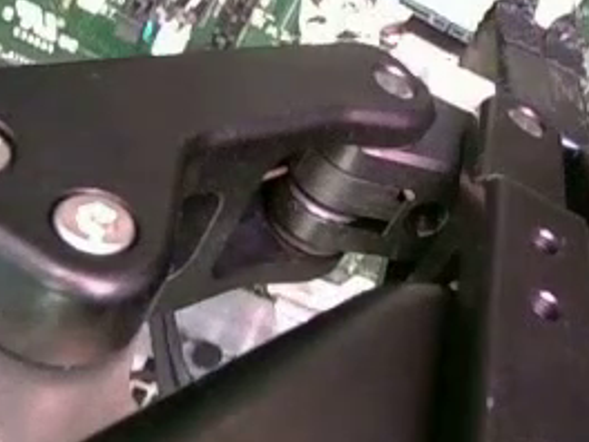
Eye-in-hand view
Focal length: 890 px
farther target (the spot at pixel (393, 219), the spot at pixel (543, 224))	The spot at pixel (393, 219).
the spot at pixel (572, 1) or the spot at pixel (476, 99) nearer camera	The spot at pixel (476, 99).
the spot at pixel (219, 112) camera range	3.7 in.
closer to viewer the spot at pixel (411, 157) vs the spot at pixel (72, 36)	The spot at pixel (411, 157).
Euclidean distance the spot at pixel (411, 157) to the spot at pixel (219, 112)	1.1 in.
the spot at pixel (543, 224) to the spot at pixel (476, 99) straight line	1.6 in.
